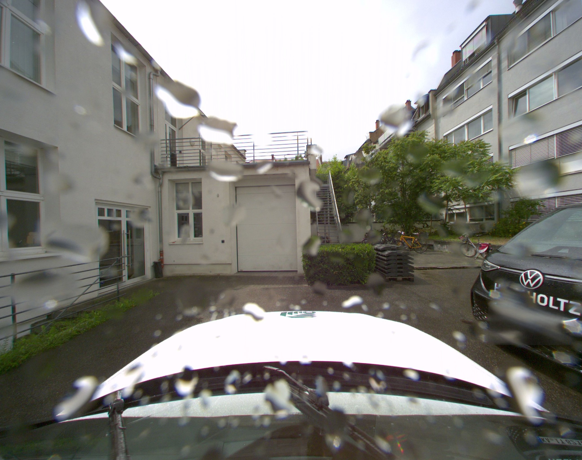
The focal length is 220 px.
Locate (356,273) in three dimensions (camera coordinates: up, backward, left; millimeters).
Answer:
(-1169, -5824, -1650)

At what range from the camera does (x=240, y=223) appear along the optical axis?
8815 millimetres

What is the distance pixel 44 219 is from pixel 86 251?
1376mm

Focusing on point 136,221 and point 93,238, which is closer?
point 93,238

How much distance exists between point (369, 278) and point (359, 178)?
30.3 ft

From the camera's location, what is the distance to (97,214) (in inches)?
235

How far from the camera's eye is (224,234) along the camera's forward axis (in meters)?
8.08

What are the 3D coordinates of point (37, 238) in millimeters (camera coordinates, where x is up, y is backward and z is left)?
(-249, -5772, 6829)

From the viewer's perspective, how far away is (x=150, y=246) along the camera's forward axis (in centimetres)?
789

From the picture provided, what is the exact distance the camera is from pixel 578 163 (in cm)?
1011

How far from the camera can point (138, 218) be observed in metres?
7.47

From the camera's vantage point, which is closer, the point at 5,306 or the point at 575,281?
the point at 575,281

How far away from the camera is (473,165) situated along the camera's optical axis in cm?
1148

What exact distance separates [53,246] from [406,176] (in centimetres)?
1587

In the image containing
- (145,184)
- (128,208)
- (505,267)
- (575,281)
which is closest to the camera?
(575,281)

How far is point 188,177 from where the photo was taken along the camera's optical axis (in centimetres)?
803

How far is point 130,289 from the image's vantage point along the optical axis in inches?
257

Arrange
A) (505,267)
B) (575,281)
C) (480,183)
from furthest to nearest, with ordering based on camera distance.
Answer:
(480,183), (505,267), (575,281)

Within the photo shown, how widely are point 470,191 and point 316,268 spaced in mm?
12075

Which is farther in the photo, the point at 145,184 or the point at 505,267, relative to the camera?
the point at 145,184

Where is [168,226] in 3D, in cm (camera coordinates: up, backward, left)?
(6, -821, 476)

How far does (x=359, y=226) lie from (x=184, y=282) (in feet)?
48.5

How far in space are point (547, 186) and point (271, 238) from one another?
47.1ft
